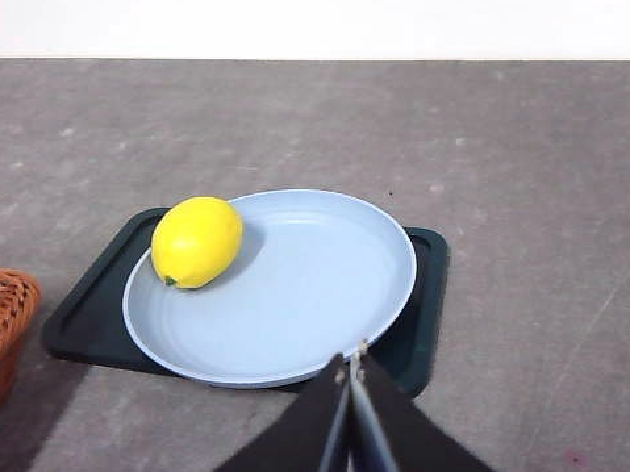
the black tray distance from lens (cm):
41.6
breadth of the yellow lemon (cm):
7.1
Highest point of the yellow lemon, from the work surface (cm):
6.2
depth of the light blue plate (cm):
43.3
